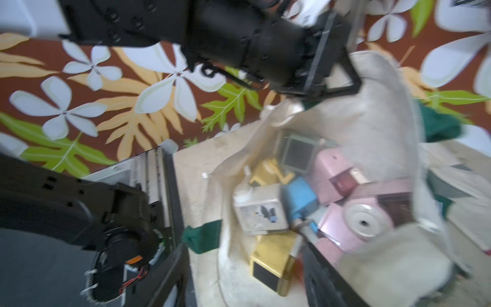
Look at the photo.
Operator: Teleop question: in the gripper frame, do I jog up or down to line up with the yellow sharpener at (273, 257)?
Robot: You'd move down.
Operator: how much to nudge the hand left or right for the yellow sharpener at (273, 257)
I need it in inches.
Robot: Roughly 1.6 in right.
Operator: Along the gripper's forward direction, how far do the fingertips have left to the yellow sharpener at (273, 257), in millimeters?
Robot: 100 mm in the pointing direction.
